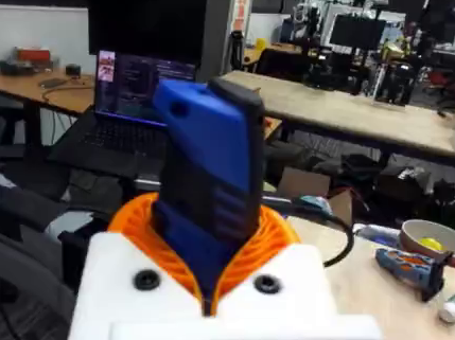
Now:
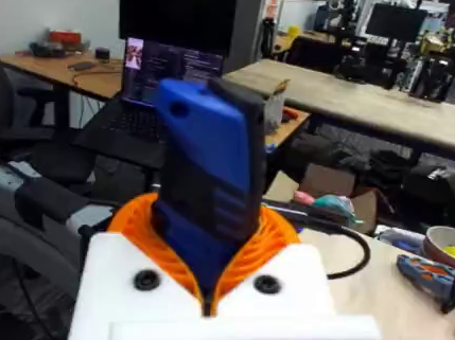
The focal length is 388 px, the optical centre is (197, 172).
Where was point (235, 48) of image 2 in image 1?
[206, 59]
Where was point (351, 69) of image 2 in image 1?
[319, 77]
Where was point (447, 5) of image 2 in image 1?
[403, 15]
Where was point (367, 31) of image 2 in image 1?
[331, 41]
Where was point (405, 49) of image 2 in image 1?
[368, 57]
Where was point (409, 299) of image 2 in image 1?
[391, 290]
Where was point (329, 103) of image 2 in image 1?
[300, 110]
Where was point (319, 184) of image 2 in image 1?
[297, 187]
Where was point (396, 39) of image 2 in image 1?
[358, 48]
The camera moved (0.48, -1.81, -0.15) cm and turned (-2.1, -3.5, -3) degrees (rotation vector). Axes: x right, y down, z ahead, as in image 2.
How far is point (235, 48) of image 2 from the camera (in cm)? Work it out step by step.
In image 1: (206, 59)
Lens distortion: small
Without the rotation = (206, 59) rotated by (2.1, 3.5, 3) degrees = (236, 44)
Parallax in y = 44 − 48 = -4 px, too small to triangulate
Depth by eye ≈ 310.0 cm
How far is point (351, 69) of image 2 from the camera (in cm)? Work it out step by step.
In image 1: (319, 77)
Lens distortion: small
Without the rotation = (319, 77) rotated by (2.1, 3.5, 3) degrees = (352, 67)
Parallax in y = 67 − 69 = -2 px, too small to triangulate
Depth by eye ≈ 281.1 cm
